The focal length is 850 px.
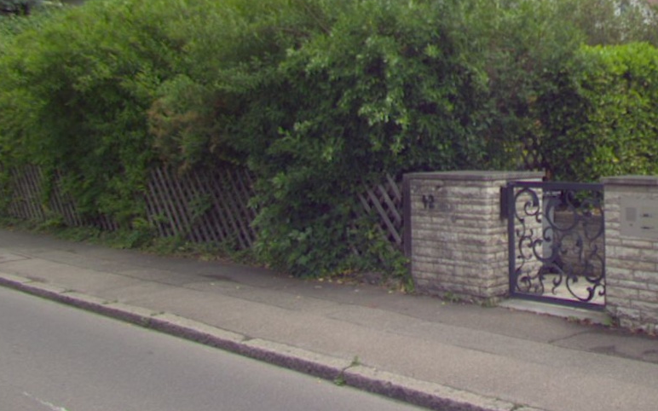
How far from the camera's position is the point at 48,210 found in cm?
1555

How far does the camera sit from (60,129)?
13.9 meters

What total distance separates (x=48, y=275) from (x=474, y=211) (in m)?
5.78

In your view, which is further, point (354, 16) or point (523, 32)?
point (523, 32)

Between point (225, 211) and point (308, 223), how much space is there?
1.93m

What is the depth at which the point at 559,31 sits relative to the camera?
768cm

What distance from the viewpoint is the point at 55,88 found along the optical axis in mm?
12943

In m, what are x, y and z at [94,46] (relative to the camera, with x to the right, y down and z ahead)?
(-3.26, -2.22, 12.72)

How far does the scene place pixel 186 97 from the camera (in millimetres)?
10137

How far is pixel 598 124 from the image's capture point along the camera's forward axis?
8.91 metres

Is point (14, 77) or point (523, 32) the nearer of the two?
point (523, 32)

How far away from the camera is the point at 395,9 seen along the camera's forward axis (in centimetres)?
807

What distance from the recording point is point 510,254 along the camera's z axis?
7.50m

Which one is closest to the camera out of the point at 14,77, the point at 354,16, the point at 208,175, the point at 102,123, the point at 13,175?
the point at 354,16

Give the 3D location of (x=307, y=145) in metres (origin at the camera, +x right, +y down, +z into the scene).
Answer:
(-0.20, -0.61, 9.03)

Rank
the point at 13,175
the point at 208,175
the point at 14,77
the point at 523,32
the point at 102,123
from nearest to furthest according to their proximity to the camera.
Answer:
the point at 523,32 → the point at 208,175 → the point at 102,123 → the point at 14,77 → the point at 13,175

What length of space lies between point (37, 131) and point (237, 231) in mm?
6240

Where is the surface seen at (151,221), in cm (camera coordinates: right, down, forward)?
(-236, 18, 1231)

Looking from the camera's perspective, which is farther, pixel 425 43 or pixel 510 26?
pixel 510 26

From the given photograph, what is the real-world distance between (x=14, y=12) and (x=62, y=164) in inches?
458

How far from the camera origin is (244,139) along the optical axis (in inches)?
407

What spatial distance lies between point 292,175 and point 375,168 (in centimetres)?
106

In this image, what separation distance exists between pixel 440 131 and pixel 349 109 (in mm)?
927
